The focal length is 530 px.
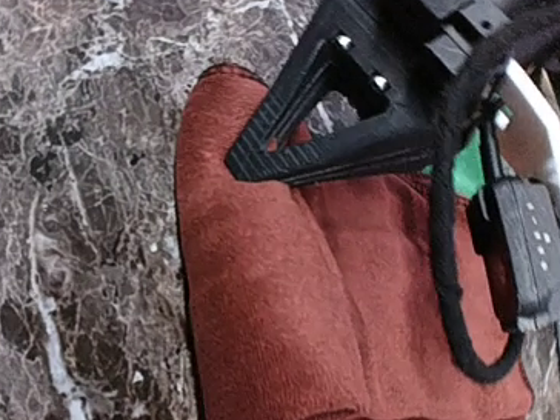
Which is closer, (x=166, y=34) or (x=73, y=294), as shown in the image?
(x=73, y=294)

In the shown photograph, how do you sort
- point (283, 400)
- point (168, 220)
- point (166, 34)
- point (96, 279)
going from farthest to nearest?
point (166, 34) > point (168, 220) > point (96, 279) > point (283, 400)

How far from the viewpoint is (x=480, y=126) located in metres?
0.189

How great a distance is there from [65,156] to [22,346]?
69 mm

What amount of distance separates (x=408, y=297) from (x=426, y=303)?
12 mm

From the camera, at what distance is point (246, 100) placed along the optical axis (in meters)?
0.204

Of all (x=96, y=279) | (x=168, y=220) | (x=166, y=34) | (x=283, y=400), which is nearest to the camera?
(x=283, y=400)

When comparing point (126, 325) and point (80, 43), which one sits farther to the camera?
point (80, 43)

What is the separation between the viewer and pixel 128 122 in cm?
19.8

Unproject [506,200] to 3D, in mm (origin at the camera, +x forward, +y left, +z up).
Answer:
(168, -77, 4)

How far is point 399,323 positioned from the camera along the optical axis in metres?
0.237

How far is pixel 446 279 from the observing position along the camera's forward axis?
143mm

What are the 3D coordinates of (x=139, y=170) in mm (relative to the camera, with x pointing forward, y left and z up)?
(194, 53, 15)

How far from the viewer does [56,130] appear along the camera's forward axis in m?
0.176

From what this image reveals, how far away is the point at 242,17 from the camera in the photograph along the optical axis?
0.882 feet

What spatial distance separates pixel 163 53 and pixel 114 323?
0.401 feet

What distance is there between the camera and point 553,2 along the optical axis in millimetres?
179

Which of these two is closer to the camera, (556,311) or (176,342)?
(556,311)

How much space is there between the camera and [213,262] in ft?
0.566

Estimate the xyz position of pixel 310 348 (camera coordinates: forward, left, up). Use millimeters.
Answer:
(152, -9, -41)

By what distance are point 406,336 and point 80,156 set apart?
0.163 metres

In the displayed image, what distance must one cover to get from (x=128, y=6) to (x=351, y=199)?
0.134 meters

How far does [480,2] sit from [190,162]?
4.60 inches
